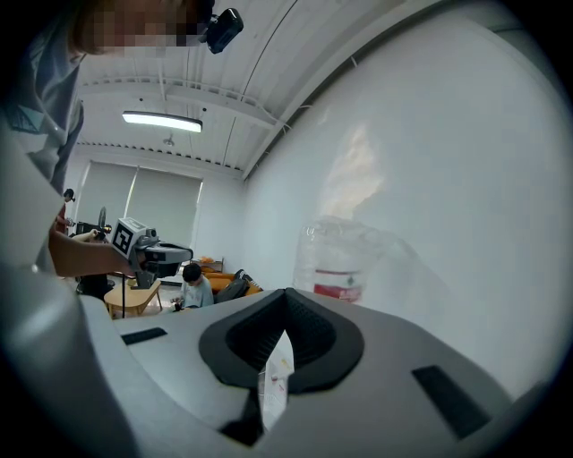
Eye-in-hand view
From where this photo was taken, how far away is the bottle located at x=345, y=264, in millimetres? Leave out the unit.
338
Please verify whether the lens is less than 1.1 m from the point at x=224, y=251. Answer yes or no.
No
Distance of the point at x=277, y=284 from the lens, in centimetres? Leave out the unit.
116.6
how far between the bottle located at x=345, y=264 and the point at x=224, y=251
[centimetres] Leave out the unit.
274.1
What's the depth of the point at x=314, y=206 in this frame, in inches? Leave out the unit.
34.7
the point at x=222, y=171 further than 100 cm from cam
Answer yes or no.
Yes
